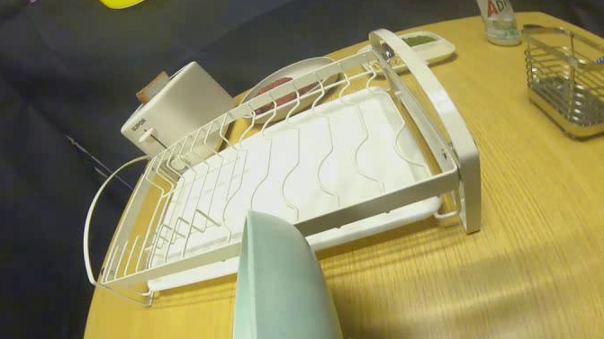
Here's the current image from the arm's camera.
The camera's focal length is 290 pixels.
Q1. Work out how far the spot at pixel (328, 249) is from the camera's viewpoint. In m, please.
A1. Roughly 0.235 m

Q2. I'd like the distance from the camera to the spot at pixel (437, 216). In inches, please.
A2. Roughly 7.4 in

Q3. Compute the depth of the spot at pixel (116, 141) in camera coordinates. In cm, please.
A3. Roughly 85.1 cm

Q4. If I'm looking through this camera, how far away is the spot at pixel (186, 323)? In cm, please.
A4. Roughly 24.8 cm

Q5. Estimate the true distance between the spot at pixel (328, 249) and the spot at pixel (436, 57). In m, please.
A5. Roughly 0.370 m

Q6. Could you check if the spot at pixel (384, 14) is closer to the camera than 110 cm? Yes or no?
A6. Yes

